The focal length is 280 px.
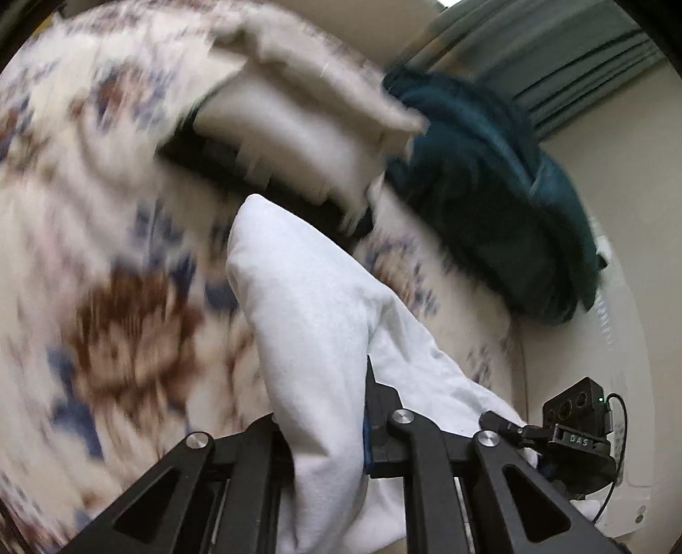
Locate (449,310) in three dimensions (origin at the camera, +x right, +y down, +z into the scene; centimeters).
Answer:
(23.1, 7.1, 55.2)

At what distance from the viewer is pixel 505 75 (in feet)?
3.649

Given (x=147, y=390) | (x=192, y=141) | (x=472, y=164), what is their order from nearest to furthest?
(x=147, y=390) → (x=192, y=141) → (x=472, y=164)

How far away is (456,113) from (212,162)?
0.569 meters

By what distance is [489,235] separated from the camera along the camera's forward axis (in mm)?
594

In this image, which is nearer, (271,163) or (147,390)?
(147,390)

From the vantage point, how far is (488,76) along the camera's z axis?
3.806ft

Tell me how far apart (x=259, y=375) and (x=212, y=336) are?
6.4 cm

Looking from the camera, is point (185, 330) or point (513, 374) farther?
point (513, 374)

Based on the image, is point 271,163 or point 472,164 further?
point 472,164

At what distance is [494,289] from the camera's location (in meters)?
0.764

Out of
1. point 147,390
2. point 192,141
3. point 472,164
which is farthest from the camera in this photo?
point 472,164

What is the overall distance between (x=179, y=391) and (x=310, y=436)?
21.0cm

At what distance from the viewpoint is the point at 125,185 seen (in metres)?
0.234

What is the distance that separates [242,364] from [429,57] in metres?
1.756

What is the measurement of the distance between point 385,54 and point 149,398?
1850mm

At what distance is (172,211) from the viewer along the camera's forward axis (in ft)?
0.878

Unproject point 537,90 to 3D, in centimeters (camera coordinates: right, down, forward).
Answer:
(121.6, -117.3, 109.2)

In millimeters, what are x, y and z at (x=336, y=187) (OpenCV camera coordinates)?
(-6, -112, 336)

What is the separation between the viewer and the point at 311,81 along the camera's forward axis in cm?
26.2

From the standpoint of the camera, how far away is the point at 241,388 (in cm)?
24.9

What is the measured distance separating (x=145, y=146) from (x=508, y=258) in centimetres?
78.1

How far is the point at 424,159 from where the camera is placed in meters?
0.542
